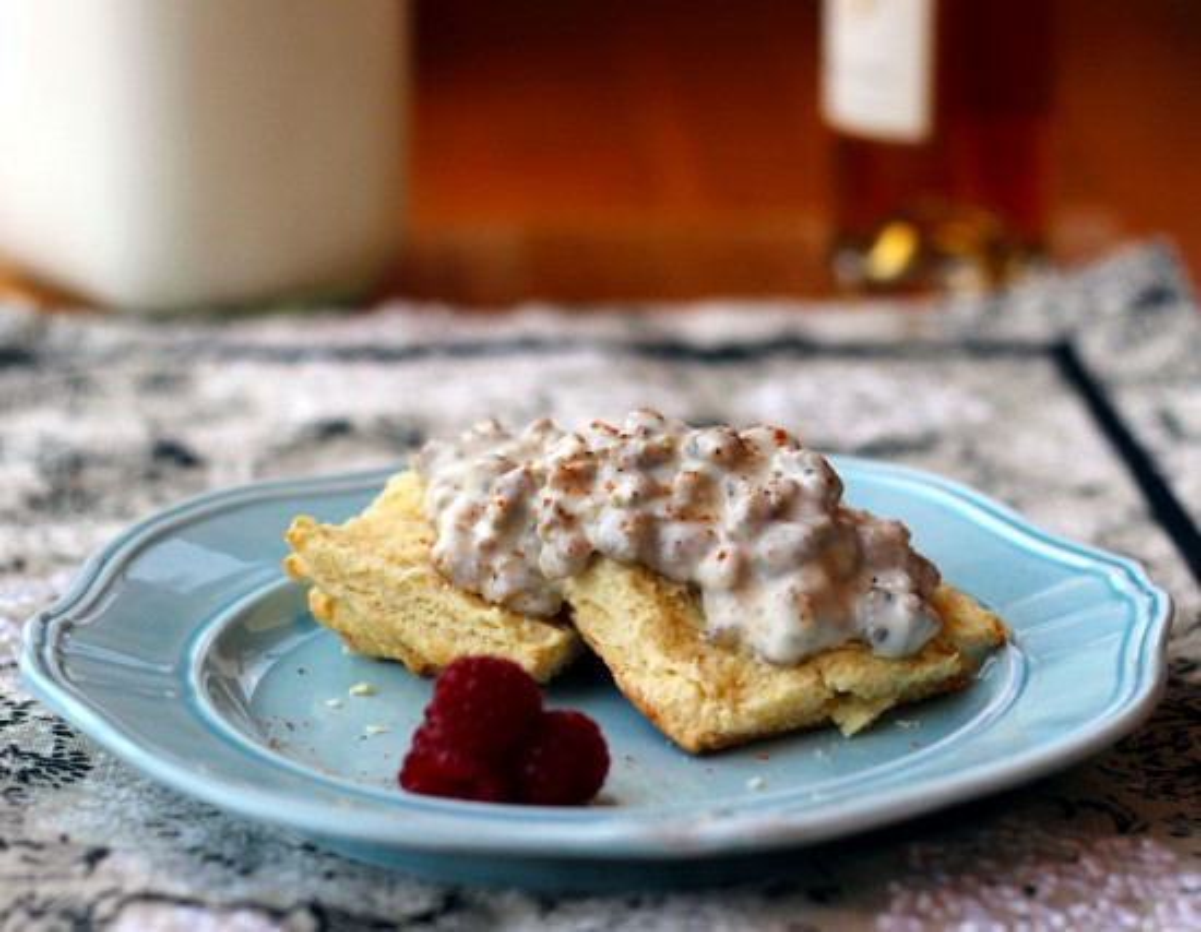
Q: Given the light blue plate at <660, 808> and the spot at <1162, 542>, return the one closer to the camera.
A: the light blue plate at <660, 808>
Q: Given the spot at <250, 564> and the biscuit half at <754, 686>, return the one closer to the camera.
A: the biscuit half at <754, 686>
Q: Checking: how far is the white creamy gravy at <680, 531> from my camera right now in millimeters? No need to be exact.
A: ~596 millimeters
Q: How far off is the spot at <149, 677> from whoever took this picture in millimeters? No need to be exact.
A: ~607 millimeters
